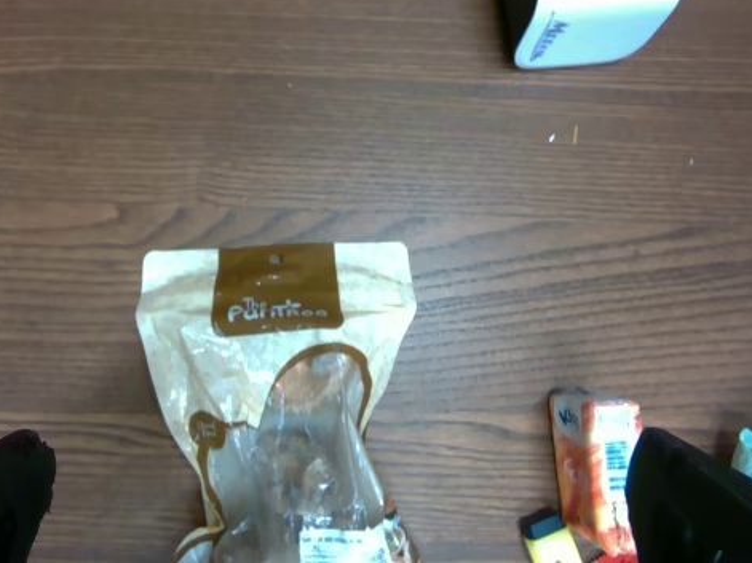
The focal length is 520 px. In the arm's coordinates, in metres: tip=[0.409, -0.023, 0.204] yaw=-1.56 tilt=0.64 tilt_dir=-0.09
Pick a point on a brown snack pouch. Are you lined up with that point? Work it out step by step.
Brown snack pouch: at (272, 322)
Where the gripper would land if lowered vertically: (295, 401)
Error right in the image ≈ -0.014 m
Error up in the image ≈ 0.041 m
Image right, in the arm's axes = (cos(yaw), sin(yaw)) = (cos(-1.56), sin(-1.56)) = (0.011, -1.000)
Image up, in the arm's axes = (-sin(yaw), cos(yaw)) = (1.000, 0.011)
Move = error right * image right + error up * image up = -0.014 * (0.011, -1.000) + 0.041 * (1.000, 0.011) = (0.041, 0.014) m
Goal = tip + move = (0.409, -0.023) + (0.041, 0.014) = (0.450, -0.009) m
Length of the move = sqrt(0.041^2 + 0.014^2) = 0.043 m
Lined up (within 0.02 m)? 0.043 >= 0.02, so no
